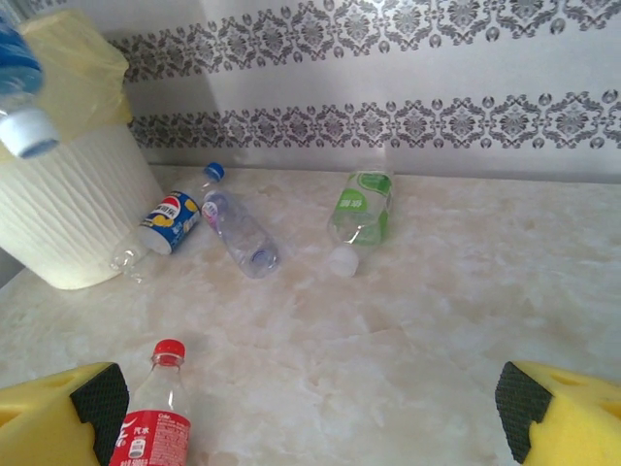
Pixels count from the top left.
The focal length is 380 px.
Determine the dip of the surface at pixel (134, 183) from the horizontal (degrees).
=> roughly 86°
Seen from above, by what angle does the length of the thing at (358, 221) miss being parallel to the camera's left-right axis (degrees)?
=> roughly 67°
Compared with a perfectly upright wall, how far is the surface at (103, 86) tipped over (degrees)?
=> roughly 20°
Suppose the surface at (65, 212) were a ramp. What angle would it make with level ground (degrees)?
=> roughly 86°
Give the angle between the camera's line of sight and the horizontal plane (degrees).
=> roughly 41°
